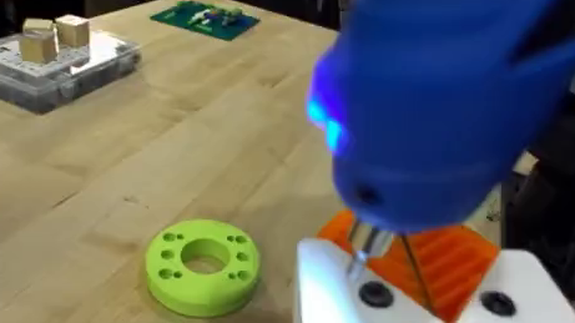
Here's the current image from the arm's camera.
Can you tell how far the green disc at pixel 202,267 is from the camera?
The green disc at pixel 202,267 sits about 0.36 m away.
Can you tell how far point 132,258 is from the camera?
Point 132,258 sits about 0.36 m away.
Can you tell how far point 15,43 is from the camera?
Point 15,43 sits about 0.58 m away.
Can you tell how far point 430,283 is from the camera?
Point 430,283 sits about 0.12 m away.
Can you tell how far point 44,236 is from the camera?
Point 44,236 sits about 0.37 m away.
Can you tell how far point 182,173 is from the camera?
Point 182,173 sits about 0.47 m away.
